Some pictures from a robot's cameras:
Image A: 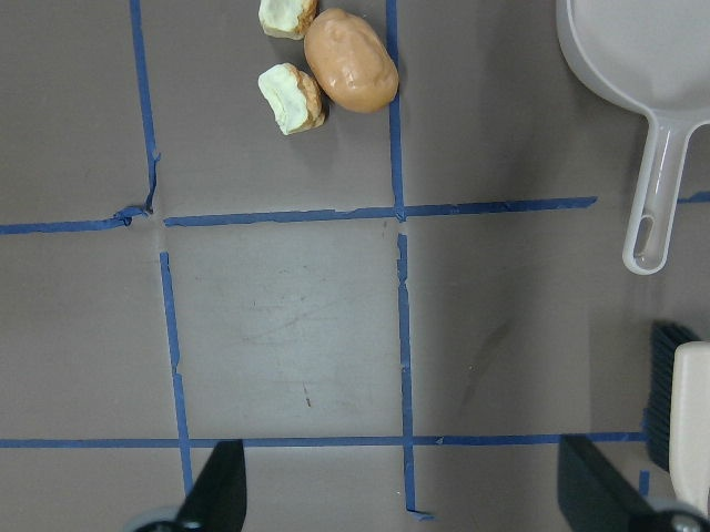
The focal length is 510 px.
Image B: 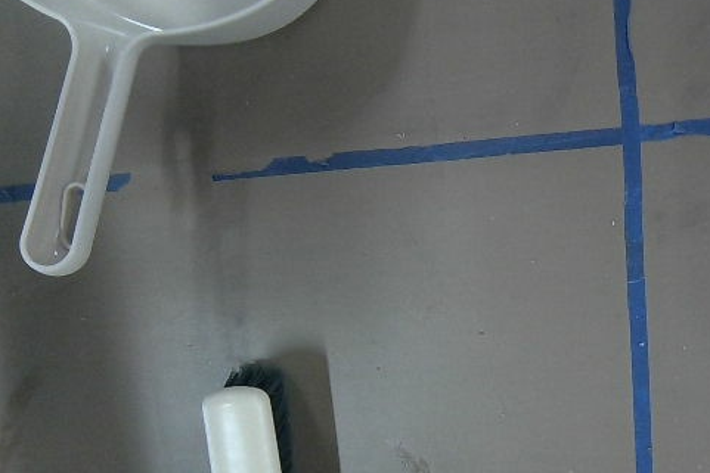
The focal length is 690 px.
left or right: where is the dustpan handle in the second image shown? left
